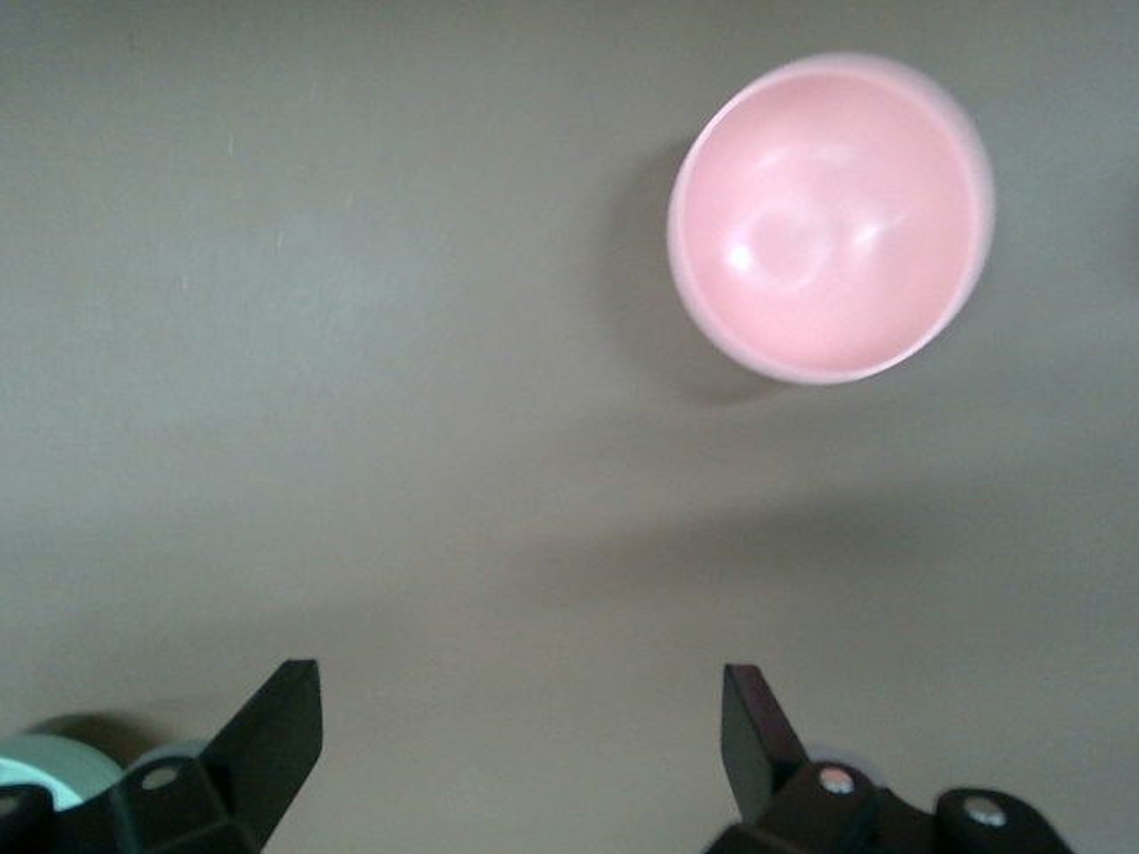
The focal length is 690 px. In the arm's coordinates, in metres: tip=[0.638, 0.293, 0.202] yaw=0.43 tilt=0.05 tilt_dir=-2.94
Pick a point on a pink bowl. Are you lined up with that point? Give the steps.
Pink bowl: pixel (832, 205)
Where the gripper would land: (569, 500)
Gap right in the image: about 0.132 m
Gap up in the image: about 0.149 m
Image right, in the arm's axes = (cos(yaw), sin(yaw)) = (cos(0.43), sin(0.43)) = (0.909, 0.417)
Image up, in the arm's axes = (-sin(yaw), cos(yaw)) = (-0.417, 0.909)
Move = gap right * image right + gap up * image up = 0.132 * (0.909, 0.417) + 0.149 * (-0.417, 0.909) = (0.058, 0.190) m
Target = tip + move = (0.638, 0.293) + (0.058, 0.190) = (0.696, 0.483) m
Length of the move = sqrt(0.058^2 + 0.190^2) = 0.199 m
Lined up (within 0.02 m)? 0.199 >= 0.02, so no
